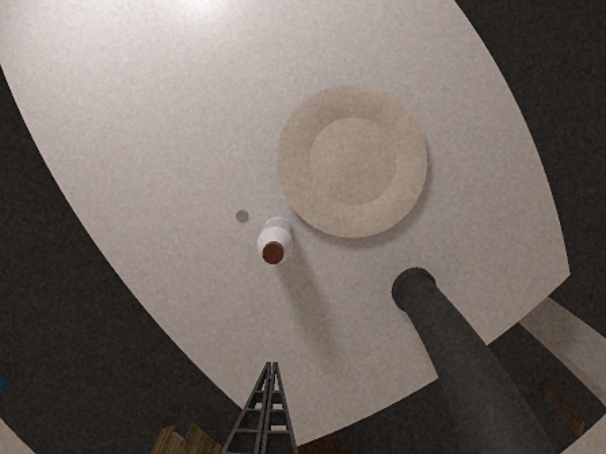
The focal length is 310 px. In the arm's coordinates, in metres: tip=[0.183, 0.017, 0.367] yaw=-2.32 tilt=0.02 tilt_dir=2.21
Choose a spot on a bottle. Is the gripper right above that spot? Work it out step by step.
Bottle: at (275, 240)
Going straight down, the gripper lands at: (289, 218)
Gap right in the image ≈ -0.017 m
Gap up in the image ≈ -0.009 m
Image right, in the arm's axes = (cos(yaw), sin(yaw)) = (cos(-2.32), sin(-2.32)) = (-0.681, -0.732)
Image up, in the arm's axes = (-sin(yaw), cos(yaw)) = (0.732, -0.681)
Move = gap right * image right + gap up * image up = -0.017 * (-0.681, -0.732) + (-0.009) * (0.732, -0.681) = (0.005, 0.019) m
New position = tip + move = (0.183, 0.017) + (0.005, 0.019) = (0.188, 0.036) m
Length of the move = sqrt(0.005^2 + 0.019^2) = 0.01965 m
Lined up (within 0.02 m)? 0.01965 < 0.02, so yes
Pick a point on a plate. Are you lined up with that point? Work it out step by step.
Plate: at (351, 161)
Going straight down, the gripper lands at: (289, 218)
Gap right in the image ≈ 0.108 m
Gap up in the image ≈ 0.097 m
Image right, in the arm's axes = (cos(yaw), sin(yaw)) = (cos(-2.32), sin(-2.32)) = (-0.681, -0.732)
Image up, in the arm's axes = (-sin(yaw), cos(yaw)) = (0.732, -0.681)
Move = gap right * image right + gap up * image up = 0.108 * (-0.681, -0.732) + 0.097 * (0.732, -0.681) = (-0.003, -0.145) m
New position = tip + move = (0.183, 0.017) + (-0.003, -0.145) = (0.180, -0.128) m
Length of the move = sqrt((-0.003)^2 + (-0.145)^2) = 0.145 m
Lined up (within 0.02 m)? 0.145 >= 0.02, so no
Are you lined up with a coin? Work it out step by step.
Coin: at (241, 216)
Going straight down, the gripper lands at: (289, 218)
Gap right in the image ≈ -0.083 m
Gap up in the image ≈ 0.007 m
Image right, in the arm's axes = (cos(yaw), sin(yaw)) = (cos(-2.32), sin(-2.32)) = (-0.681, -0.732)
Image up, in the arm's axes = (-sin(yaw), cos(yaw)) = (0.732, -0.681)
Move = gap right * image right + gap up * image up = -0.083 * (-0.681, -0.732) + 0.007 * (0.732, -0.681) = (0.062, 0.056) m
New position = tip + move = (0.183, 0.017) + (0.062, 0.056) = (0.245, 0.073) m
Length of the move = sqrt(0.062^2 + 0.056^2) = 0.084 m
Lined up (within 0.02 m)? 0.084 >= 0.02, so no
